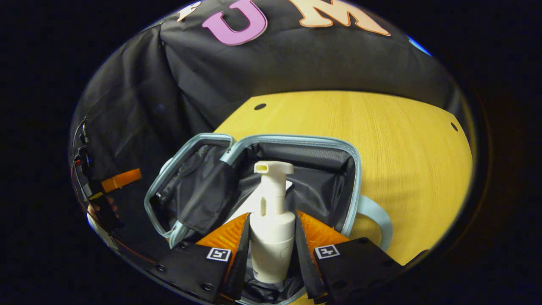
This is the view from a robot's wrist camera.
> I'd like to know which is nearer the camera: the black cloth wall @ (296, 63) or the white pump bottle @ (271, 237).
The white pump bottle
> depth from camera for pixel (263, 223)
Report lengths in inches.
4.1 in
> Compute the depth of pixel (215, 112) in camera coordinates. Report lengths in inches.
30.4 in
